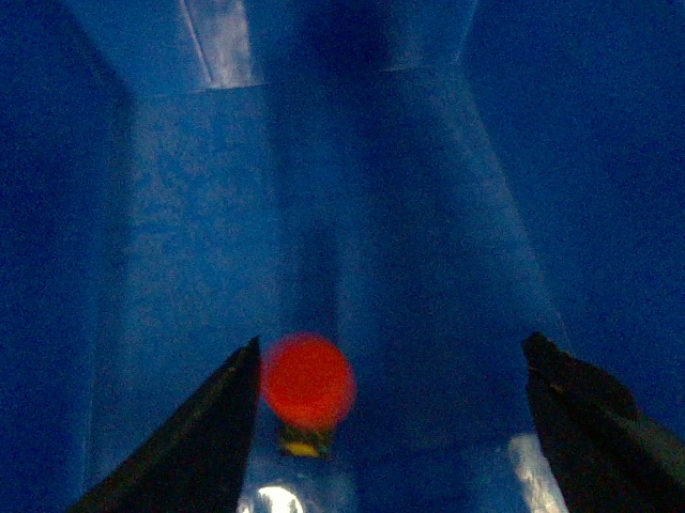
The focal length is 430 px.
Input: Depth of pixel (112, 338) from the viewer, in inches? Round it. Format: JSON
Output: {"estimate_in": 11}
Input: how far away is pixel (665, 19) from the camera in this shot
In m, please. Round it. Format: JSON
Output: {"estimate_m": 0.18}
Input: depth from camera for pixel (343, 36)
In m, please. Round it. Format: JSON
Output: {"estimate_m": 0.35}
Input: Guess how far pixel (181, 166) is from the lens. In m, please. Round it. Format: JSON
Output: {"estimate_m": 0.34}
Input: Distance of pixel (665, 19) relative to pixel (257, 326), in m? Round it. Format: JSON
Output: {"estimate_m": 0.27}
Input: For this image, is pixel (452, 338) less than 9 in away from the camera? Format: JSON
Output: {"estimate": false}
